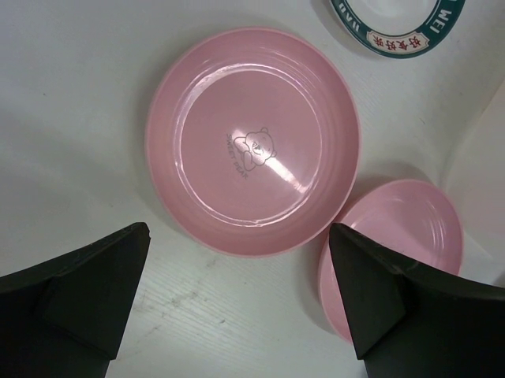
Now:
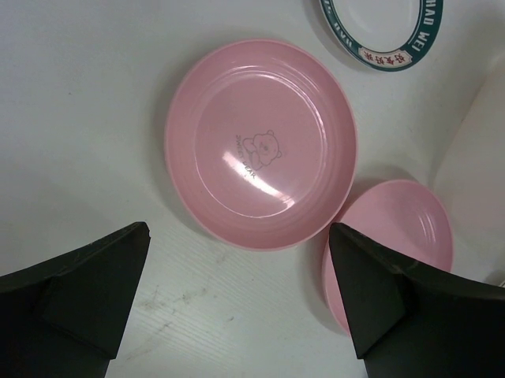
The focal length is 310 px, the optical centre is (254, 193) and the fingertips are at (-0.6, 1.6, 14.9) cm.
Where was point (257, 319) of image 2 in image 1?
[250, 321]
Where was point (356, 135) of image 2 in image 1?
[359, 131]
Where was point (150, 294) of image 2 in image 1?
[138, 298]
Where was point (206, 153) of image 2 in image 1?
[193, 154]
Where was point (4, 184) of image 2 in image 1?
out of view
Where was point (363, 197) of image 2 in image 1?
[367, 197]
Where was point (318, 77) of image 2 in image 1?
[318, 68]
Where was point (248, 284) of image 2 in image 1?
[240, 288]
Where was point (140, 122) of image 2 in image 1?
[121, 122]
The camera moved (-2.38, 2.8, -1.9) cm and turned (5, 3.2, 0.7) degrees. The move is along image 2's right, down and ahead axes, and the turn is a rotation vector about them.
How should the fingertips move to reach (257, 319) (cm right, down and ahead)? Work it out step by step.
Same point in image 1: (250, 321)
Lens distortion: small
With the camera's turn undone = (250, 321) rotated by (-5, -3.2, -0.7) degrees = (234, 354)
Shift in y = 354 - 319 = 35 px
Pixels from centre = 354 - 193 = 161 px
Depth = (focal length * move down - pixels from centre * move ahead) / shift = (310 * 2.8 - 161 * (-1.9)) / 35 = (868 - (-305.9)) / 35 = 1173.9 / 35 = 33.5 cm
Right of the camera = (x - centre x) * depth / focal length = (257 - 254) * 33.5 / 310 = 0.3 cm
Down from the camera = (y - centre y) * depth / focal length = (319 - 193) * 33.5 / 310 = 13.6 cm
Offset = (right, down, depth) - fingertips = (0.3, 13.6, 33.5) - (-0.6, 1.6, 14.9) = (0.9, 12.0, 18.6) cm
Between the fingers? no
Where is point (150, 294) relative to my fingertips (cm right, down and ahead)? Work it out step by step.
Same point in image 1: (138, 298)
Lens distortion: small
With the camera's turn undone = (138, 298) rotated by (-5, -3.2, -0.7) degrees = (115, 334)
Shift in y = 334 - 294 = 40 px
Pixels from centre = 334 - 193 = 141 px
Depth = (focal length * move down - pixels from centre * move ahead) / shift = (310 * 2.8 - 141 * (-1.9)) / 40 = (868 - (-267.9)) / 40 = 1135.9 / 40 = 28.4 cm
Right of the camera ~ -9.7 cm
Down from the camera ~ 9.4 cm
Offset = (right, down, depth) - fingertips = (-9.7, 9.4, 28.4) - (-0.6, 1.6, 14.9) = (-9.1, 7.8, 13.5) cm
Between the fingers? no
